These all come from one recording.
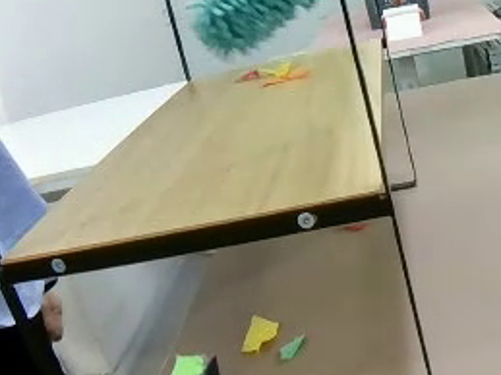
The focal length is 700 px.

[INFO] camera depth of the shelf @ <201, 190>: 36.5 centimetres
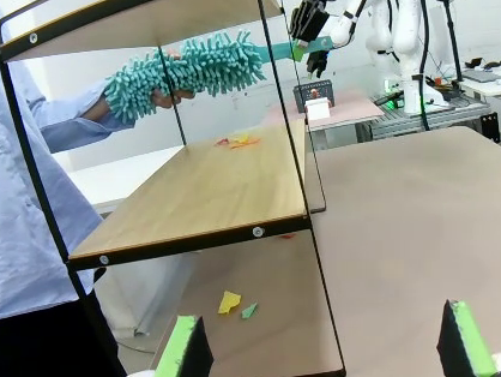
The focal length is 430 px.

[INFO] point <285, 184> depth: 37.5 centimetres
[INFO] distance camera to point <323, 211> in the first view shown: 30.8 centimetres
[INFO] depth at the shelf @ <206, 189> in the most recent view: 42.7 centimetres
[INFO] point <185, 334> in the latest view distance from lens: 12.5 centimetres
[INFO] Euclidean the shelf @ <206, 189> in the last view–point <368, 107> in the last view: 173.1 centimetres
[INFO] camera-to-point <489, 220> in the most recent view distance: 53.5 centimetres
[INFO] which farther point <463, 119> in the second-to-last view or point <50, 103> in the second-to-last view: Point <50, 103> in the second-to-last view
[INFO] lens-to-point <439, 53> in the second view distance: 250.1 centimetres
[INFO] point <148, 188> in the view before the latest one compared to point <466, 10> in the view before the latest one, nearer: Point <148, 188> in the view before the latest one
